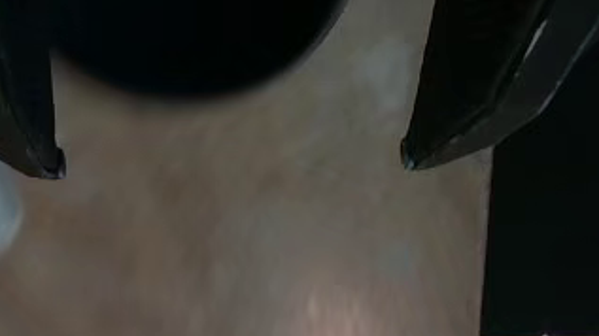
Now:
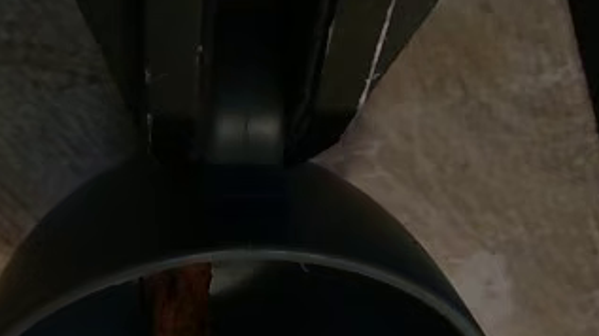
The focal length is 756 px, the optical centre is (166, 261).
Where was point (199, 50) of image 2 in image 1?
out of view
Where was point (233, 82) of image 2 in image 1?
out of view
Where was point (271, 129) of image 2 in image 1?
out of view
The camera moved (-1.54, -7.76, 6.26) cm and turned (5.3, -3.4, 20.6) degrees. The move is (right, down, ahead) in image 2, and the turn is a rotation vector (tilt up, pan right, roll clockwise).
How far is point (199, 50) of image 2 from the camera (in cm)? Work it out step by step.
Match in image 1: out of view, so can't triangulate
Depth by eye ≈ 7.4 cm
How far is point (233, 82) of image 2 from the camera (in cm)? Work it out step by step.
Match in image 1: out of view, so can't triangulate
Depth by eye ≈ 9.2 cm
